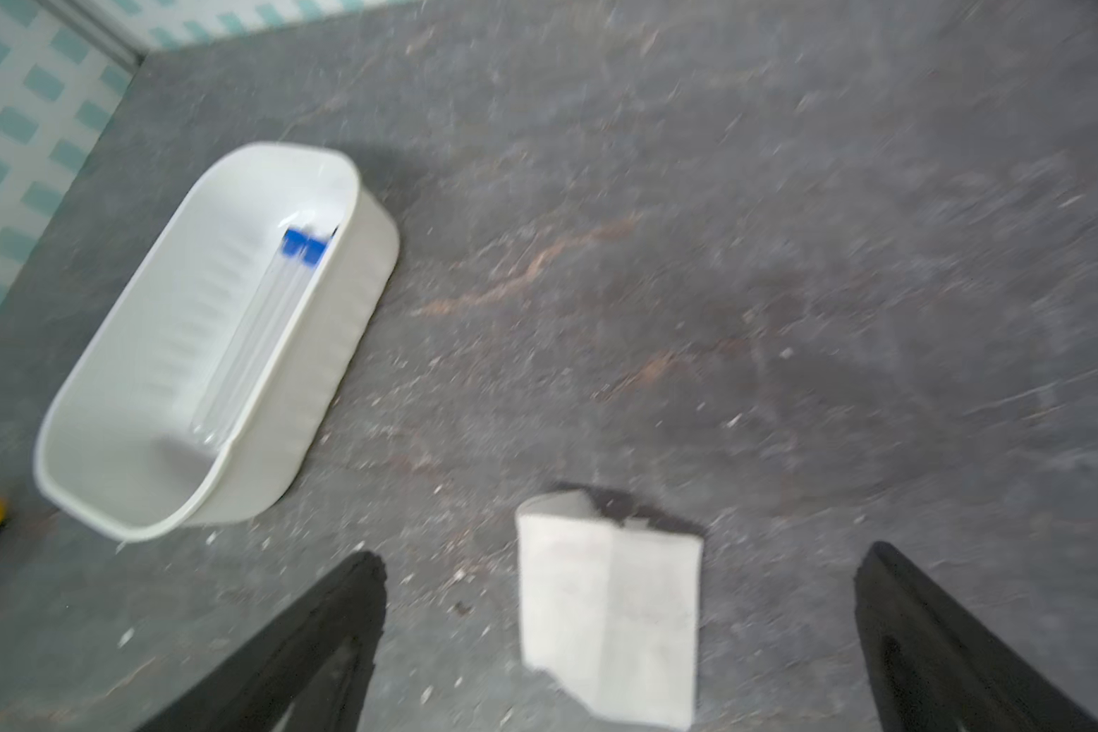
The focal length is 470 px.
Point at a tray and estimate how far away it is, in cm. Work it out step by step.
Pixel: (329, 350)
Endpoints: (127, 283), (326, 411)
Apparent size = √((326 - 127)² + (411 - 283)²) = 237 px
Physical size ≈ 17.1 cm
Depth = focal length · physical size / apparent size = 470 · 17.1 / 237 = 33.9 cm
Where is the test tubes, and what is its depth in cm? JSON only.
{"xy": [261, 327], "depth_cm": 37.5}
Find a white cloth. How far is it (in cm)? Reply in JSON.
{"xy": [610, 620], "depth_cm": 24.7}
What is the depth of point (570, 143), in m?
0.378
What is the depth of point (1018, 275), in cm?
26.3
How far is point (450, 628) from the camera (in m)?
0.264
